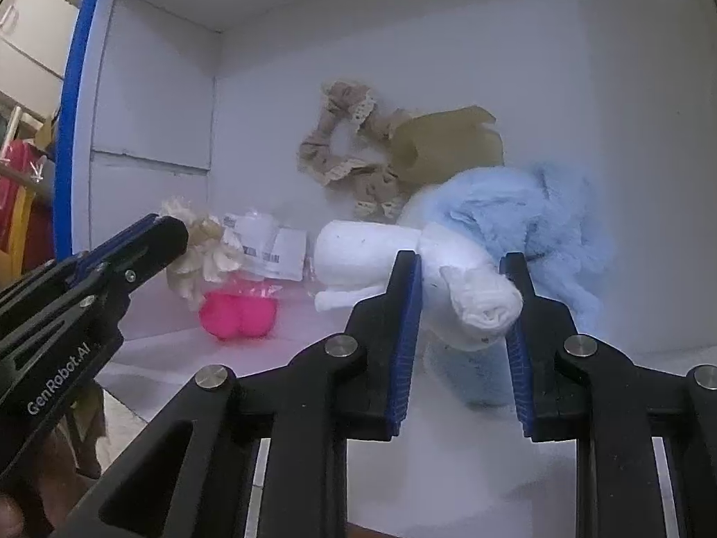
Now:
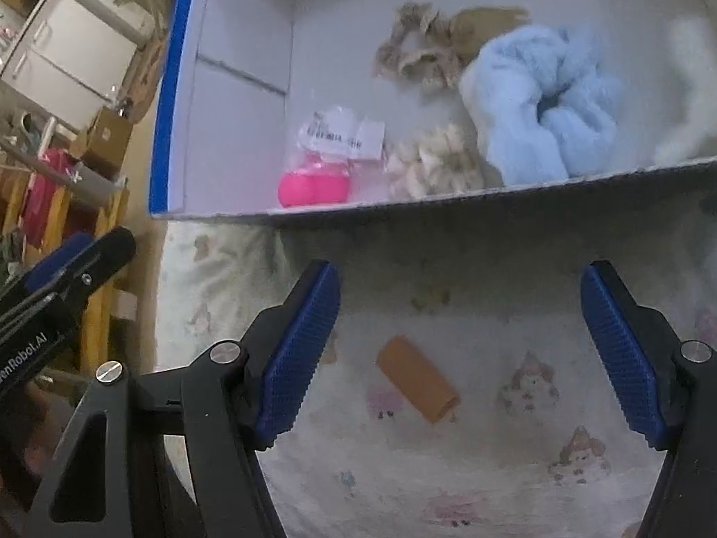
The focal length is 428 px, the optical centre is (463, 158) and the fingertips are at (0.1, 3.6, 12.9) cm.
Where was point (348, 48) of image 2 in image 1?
[273, 124]
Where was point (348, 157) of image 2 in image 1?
[265, 275]
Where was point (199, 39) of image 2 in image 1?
[93, 128]
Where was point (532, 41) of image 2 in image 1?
[495, 203]
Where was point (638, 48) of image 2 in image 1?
[643, 184]
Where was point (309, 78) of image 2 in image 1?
[230, 157]
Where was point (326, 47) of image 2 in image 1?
[250, 117]
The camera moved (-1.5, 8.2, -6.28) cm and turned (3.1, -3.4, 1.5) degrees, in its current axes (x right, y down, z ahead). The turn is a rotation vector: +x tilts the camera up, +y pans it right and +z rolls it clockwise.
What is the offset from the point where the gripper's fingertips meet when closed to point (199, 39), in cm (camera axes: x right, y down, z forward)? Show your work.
Match in image 1: (93, 128)
Lens distortion: too large to triangulate
Estimated depth ≈ 25.2 cm
Right of the camera ≈ -18.6 cm
Down from the camera ≈ -8.4 cm
Offset = (right, down, depth) − fingertips = (-18.6, -8.4, 25.2) − (0.1, 3.6, 12.9) = (-18.7, -12.0, 12.3) cm
Between the fingers? no
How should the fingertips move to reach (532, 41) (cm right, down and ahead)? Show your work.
Match in image 1: (495, 203)
Lens distortion: small
Without the rotation = (495, 203) rotated by (-3.1, 3.4, -1.5) degrees = (523, 226)
Disparity in y = 226 − 41 = 185 px
Pixels from centre = 226 − 158 = 68 px
Depth = (focal length × move down − pixels from centre × move ahead) ÷ disparity = (428 × 8.2 − 68 × (-6.28)) ÷ 185 = (3509.6 − (-427.04)) ÷ 185 = 3936.64 ÷ 185 = 21.3 cm
Right of the camera ≈ 3.6 cm
Down from the camera ≈ -6.0 cm
Offset = (right, down, depth) − fingertips = (3.6, -6.0, 21.3) − (0.1, 3.6, 12.9) = (3.5, -9.6, 8.4) cm
Between the fingers? no
